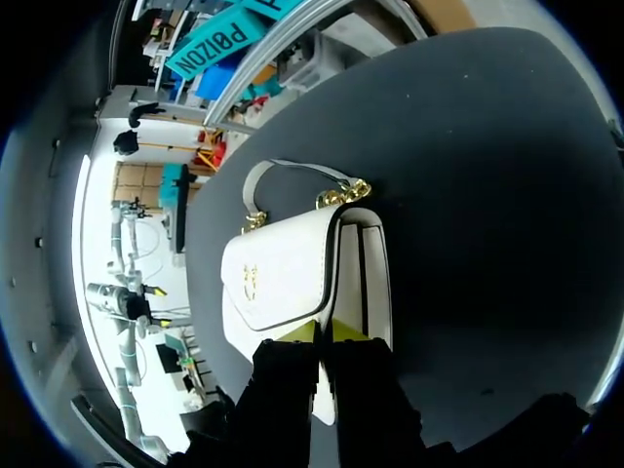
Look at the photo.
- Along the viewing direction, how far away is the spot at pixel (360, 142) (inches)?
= 6.2
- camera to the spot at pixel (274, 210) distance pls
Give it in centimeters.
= 24.8
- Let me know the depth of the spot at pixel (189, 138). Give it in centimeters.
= 269.2
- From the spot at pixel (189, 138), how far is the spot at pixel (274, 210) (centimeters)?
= 374.7
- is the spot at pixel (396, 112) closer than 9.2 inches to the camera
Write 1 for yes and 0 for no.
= 1
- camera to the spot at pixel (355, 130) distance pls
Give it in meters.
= 0.161
